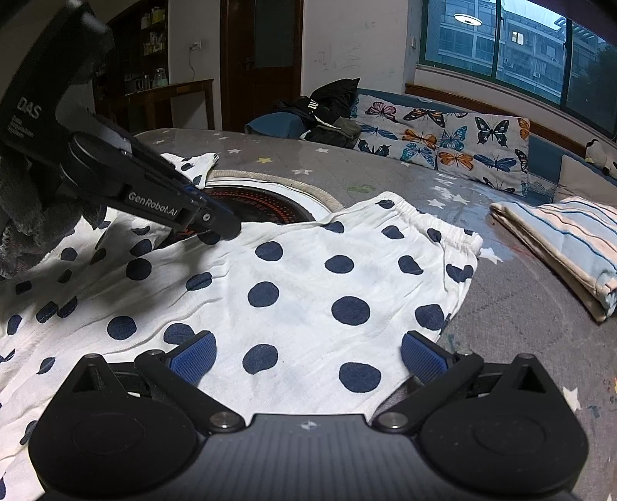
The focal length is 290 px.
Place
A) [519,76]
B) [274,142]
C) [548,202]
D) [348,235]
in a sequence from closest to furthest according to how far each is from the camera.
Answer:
[348,235] → [274,142] → [548,202] → [519,76]

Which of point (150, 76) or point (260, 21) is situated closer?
point (260, 21)

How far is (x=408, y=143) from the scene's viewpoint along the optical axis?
4.945ft

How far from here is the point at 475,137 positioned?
136.8 centimetres

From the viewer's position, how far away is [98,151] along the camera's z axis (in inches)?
3.97

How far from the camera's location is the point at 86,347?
0.439ft

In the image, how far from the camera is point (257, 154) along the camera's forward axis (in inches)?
17.01

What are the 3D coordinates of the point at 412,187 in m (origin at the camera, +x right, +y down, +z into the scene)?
(0.138, -0.104, 0.353)

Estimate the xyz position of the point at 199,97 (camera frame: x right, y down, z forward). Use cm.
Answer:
(-110.0, -171.4, 242.1)

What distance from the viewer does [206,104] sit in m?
2.424

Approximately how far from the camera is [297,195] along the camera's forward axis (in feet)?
1.047

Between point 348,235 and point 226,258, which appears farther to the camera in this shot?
point 348,235

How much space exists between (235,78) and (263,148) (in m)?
2.482

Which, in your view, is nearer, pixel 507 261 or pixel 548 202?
pixel 507 261

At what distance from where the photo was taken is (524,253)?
0.801ft

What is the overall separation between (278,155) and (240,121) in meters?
2.557

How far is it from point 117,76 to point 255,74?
244.4 cm

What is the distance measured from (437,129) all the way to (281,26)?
5.477 feet

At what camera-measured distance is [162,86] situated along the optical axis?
1.886m

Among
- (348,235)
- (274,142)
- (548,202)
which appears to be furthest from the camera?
(548,202)

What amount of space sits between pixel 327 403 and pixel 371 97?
6.341ft

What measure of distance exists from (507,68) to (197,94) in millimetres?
2991

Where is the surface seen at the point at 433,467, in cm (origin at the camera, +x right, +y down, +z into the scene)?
(2.4, 3.9, 4.1)
